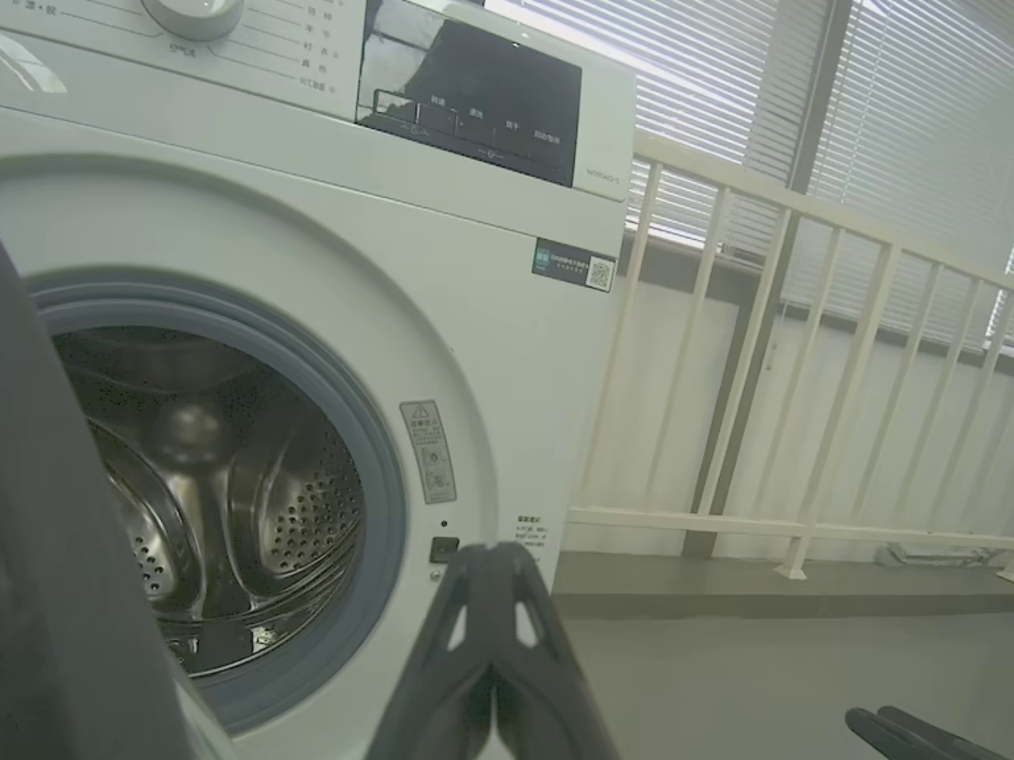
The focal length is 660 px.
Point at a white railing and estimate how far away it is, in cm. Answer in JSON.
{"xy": [988, 467], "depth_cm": 173.2}
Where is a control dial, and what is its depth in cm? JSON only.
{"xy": [190, 19], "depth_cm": 32.1}
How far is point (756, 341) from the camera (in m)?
1.456
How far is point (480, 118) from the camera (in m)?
0.405
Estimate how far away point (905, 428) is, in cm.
160.5
